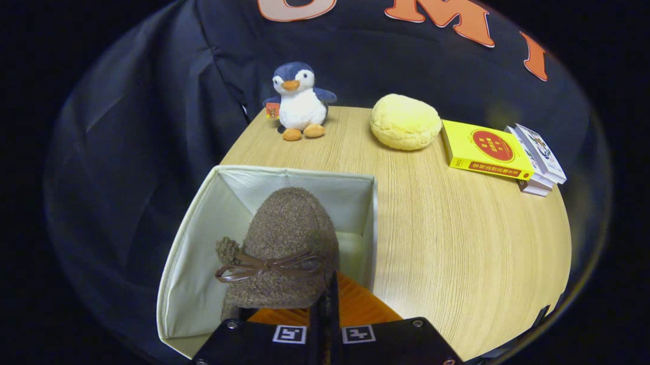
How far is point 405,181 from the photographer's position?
1.230 ft

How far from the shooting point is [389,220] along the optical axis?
32.2 cm

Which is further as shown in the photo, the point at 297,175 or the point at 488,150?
the point at 488,150

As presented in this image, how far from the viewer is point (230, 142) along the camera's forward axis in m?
0.857

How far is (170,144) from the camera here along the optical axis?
60.5 cm

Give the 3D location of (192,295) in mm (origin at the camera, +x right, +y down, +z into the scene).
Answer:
(-158, 148, 151)

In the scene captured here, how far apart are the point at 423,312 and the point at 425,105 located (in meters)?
0.479

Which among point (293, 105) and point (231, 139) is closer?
point (293, 105)

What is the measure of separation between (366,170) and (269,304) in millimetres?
354

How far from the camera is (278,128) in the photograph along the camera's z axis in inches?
21.22

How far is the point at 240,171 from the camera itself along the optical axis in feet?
0.703

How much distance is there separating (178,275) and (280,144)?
1.361 ft

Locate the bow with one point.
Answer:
[267, 267]

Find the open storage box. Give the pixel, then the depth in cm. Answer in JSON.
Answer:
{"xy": [189, 254], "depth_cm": 16.6}

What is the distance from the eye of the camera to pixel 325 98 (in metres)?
0.436

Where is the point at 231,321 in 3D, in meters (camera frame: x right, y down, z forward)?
(-0.043, 0.071, 0.059)

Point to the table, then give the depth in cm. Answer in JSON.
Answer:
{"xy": [464, 254], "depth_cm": 25.7}

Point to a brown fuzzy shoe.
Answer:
(285, 241)

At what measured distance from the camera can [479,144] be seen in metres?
0.375

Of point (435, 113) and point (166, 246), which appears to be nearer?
point (435, 113)

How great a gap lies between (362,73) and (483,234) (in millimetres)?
639
